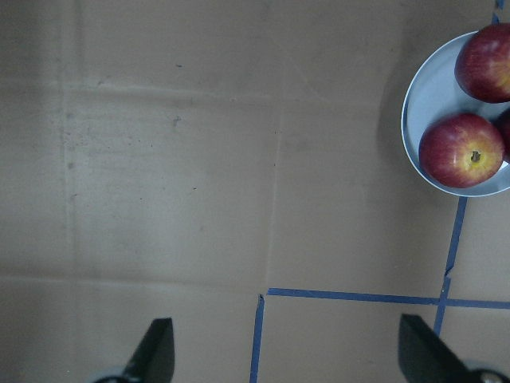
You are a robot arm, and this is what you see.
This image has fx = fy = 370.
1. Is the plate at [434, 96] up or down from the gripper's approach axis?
up
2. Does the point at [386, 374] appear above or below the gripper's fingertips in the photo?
below
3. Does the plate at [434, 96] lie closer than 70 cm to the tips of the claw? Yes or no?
yes
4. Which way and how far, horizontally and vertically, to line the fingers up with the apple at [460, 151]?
right: 19.1 cm, up: 7.9 cm
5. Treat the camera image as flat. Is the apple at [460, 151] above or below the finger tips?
above
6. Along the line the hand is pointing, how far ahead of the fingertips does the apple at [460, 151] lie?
roughly 21.5 cm
